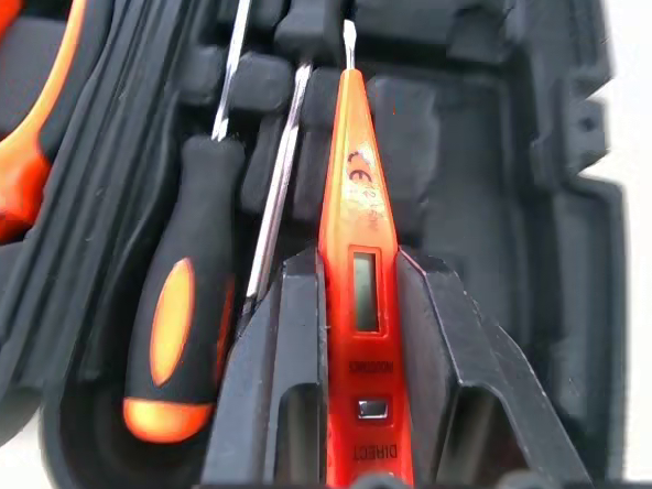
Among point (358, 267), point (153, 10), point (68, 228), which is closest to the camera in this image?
point (358, 267)

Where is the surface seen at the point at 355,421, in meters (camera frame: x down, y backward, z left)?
(0.033, -0.082, -0.005)

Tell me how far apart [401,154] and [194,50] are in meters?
0.075

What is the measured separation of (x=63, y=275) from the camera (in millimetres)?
108

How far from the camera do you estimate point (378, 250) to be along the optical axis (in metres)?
0.092

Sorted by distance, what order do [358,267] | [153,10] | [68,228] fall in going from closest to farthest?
[358,267], [68,228], [153,10]

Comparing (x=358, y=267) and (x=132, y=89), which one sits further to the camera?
(x=132, y=89)

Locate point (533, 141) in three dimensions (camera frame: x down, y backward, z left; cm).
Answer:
(-3.3, -13.6, -6.5)

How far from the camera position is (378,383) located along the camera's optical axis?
0.082 m

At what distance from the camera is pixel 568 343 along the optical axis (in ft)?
0.374

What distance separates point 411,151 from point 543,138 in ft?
0.136

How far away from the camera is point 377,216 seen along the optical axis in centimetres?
9.5

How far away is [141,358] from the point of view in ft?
0.345

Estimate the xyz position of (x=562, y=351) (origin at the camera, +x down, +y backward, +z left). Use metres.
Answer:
(0.028, -0.114, -0.062)

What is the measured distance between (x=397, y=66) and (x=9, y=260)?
0.135m

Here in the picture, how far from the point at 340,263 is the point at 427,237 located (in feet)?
0.183

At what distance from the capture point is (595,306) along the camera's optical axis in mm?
117

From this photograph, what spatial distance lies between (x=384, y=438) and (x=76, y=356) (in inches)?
3.01

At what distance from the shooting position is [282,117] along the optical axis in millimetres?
133

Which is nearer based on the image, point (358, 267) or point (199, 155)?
point (358, 267)

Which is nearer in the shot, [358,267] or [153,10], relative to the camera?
[358,267]

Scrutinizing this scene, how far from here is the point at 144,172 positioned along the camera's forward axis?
0.123 meters

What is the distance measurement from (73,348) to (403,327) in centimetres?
8.0
